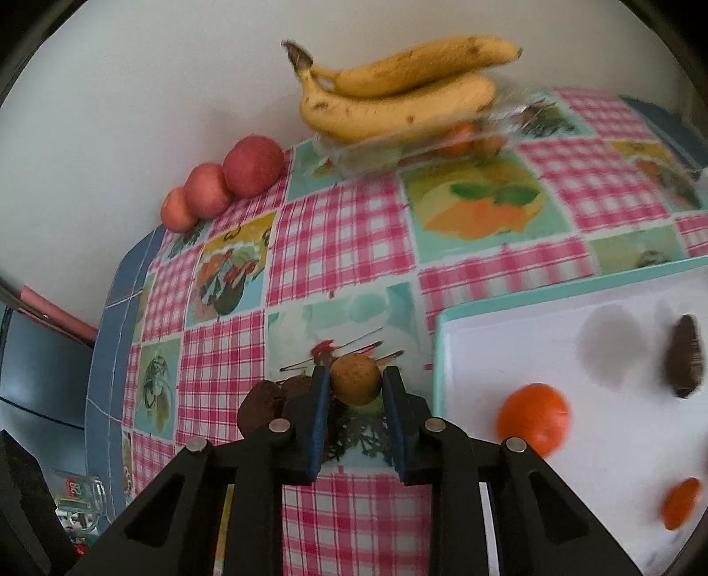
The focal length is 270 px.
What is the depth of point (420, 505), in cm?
12.2
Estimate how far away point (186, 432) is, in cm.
20.8
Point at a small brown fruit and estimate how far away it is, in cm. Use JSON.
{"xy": [355, 376], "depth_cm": 12.1}
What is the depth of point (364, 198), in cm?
22.7
